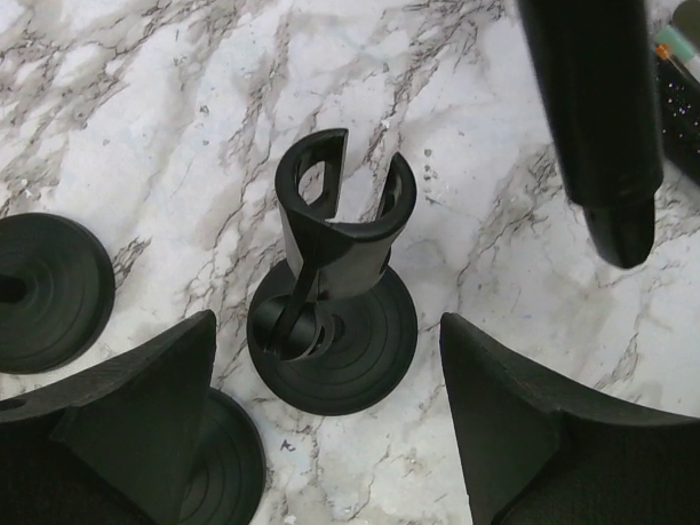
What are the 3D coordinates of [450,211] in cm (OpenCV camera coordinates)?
(7.1, -3.6, 31.8)

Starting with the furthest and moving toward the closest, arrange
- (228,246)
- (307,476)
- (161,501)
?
(228,246)
(307,476)
(161,501)

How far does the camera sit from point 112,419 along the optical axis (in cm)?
8.3

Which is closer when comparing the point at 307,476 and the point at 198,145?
the point at 307,476

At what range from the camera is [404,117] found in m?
0.329

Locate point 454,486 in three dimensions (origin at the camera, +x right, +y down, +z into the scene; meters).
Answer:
(0.068, 0.147, 0.291)

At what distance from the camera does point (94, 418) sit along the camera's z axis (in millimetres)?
77

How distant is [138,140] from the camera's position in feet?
1.067

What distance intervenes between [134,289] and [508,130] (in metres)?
0.290

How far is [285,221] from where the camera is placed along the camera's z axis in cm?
12.9

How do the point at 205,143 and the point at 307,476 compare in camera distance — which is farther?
the point at 205,143

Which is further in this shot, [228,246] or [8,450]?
[228,246]

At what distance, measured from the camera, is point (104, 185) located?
1.049ft

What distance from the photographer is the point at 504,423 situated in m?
0.088

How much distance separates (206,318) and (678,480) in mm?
122

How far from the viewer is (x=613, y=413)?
0.068 meters

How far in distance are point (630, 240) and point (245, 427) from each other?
239 millimetres

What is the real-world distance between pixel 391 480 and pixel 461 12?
1.126 feet

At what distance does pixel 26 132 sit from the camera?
0.326m

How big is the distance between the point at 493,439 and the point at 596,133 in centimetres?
10.2

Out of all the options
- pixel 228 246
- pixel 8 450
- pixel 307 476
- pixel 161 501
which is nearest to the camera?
pixel 8 450

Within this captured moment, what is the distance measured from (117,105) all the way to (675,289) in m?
0.422

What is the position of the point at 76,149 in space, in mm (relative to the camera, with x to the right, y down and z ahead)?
(-200, -83, 324)
